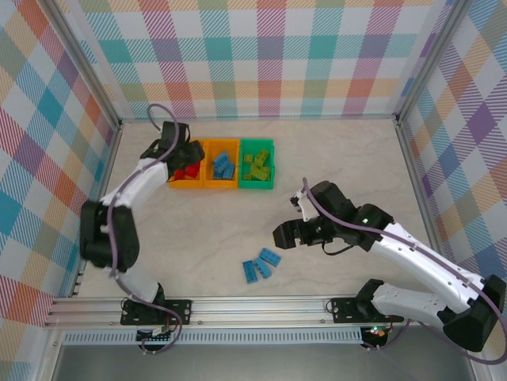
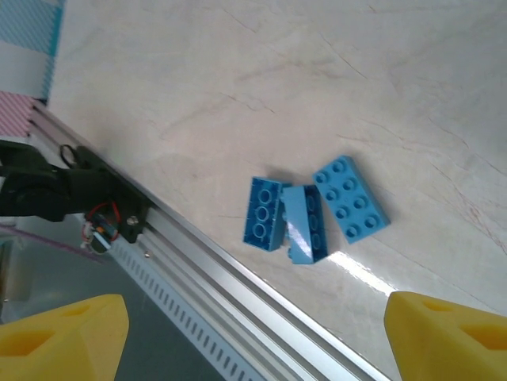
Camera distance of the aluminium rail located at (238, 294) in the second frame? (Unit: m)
0.331 m

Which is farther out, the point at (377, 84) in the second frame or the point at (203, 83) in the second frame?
the point at (203, 83) in the second frame

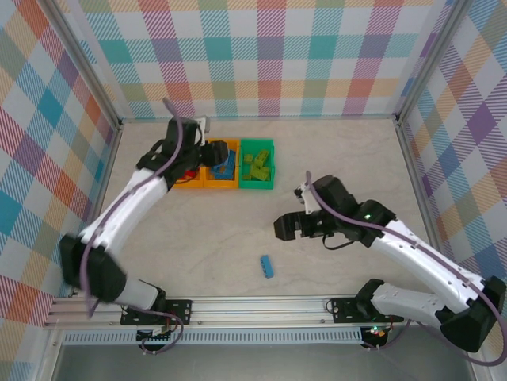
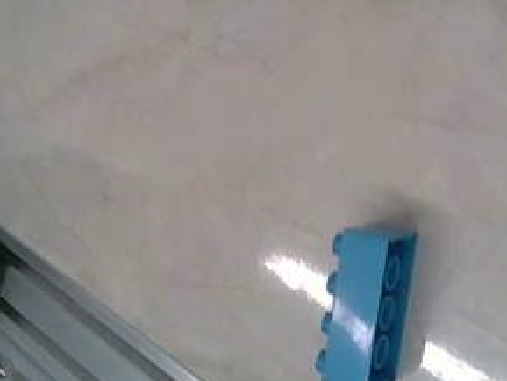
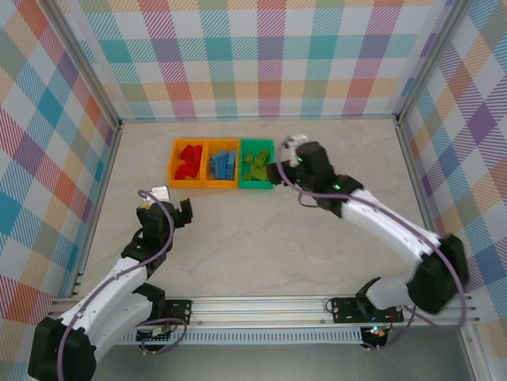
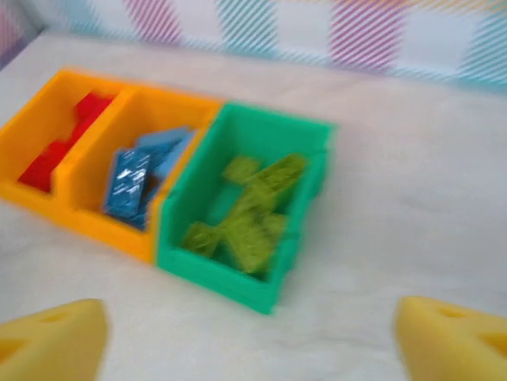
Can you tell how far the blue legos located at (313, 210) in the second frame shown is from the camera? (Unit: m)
0.259 m

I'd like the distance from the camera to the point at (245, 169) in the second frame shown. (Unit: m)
0.320 m

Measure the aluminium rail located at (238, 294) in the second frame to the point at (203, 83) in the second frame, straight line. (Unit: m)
0.235 m

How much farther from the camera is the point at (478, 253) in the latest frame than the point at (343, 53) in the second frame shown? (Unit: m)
0.068 m

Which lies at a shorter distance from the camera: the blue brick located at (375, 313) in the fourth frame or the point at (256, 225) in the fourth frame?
the blue brick located at (375, 313) in the fourth frame

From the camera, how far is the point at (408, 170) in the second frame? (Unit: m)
0.233 m

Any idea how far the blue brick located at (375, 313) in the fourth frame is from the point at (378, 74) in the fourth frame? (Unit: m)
0.099 m

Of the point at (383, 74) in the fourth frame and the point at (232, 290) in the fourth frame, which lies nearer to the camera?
the point at (383, 74) in the fourth frame

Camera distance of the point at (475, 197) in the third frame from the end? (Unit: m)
0.268 m

